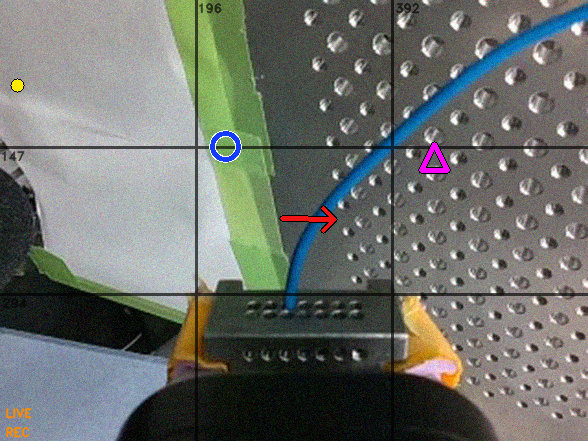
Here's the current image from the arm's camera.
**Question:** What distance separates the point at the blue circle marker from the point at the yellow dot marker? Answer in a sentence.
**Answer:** The distance from the point at the blue circle marker to the point at the yellow dot marker is 19.1 cm.

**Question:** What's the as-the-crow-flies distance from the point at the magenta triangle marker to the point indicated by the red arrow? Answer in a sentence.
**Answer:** The Euclidean distance from the point at the magenta triangle marker to the point indicated by the red arrow measures 7.7 cm.

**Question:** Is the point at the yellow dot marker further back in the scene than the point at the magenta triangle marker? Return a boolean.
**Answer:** True

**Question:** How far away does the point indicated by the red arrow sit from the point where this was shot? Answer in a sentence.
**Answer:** Relative to the camera, the point indicated by the red arrow sits at a depth of 30.6 cm.

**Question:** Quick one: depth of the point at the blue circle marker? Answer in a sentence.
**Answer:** Measured from the camera, the point at the blue circle marker is 30.8 cm away.

